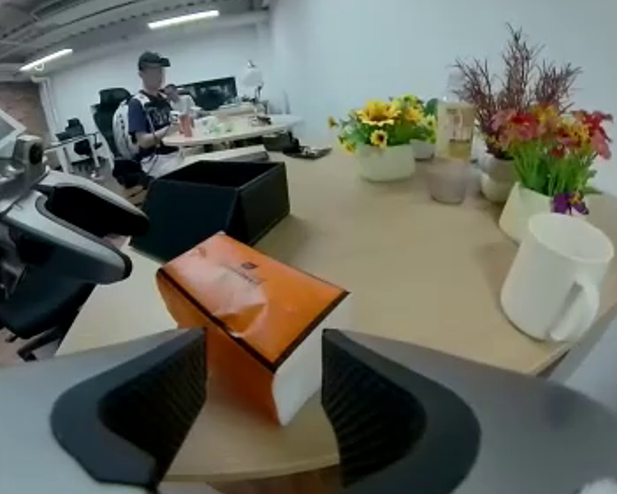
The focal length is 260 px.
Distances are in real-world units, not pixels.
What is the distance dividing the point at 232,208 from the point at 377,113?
38.2 centimetres

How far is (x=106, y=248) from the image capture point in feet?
0.514

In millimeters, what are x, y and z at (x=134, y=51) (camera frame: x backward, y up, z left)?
(-3287, 3436, 3056)

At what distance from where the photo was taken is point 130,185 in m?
1.894

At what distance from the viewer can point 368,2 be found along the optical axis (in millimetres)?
1108

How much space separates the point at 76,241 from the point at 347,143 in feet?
1.639

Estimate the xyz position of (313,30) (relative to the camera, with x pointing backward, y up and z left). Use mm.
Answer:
(-1959, 1967, -111)

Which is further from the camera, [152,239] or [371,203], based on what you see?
[371,203]

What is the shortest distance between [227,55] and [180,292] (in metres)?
5.282

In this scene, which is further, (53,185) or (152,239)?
(152,239)

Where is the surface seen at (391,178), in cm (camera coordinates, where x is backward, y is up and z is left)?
(-55.9, 14.4, -18.2)

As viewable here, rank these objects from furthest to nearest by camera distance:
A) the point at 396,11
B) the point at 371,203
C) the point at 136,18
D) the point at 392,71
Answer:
the point at 136,18
the point at 392,71
the point at 396,11
the point at 371,203

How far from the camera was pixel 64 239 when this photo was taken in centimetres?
13.6

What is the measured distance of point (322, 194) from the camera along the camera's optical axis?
1.732 feet

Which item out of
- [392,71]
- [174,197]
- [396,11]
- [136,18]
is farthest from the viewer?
[136,18]

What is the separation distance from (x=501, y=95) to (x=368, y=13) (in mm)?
1353

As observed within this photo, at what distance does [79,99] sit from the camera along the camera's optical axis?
11.032 ft

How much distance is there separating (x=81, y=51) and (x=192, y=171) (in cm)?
560.6

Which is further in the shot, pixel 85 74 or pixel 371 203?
pixel 85 74

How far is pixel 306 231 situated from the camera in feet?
1.351

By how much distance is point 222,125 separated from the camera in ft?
4.634

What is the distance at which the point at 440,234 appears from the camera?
0.375 meters

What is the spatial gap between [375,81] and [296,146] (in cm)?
93.3
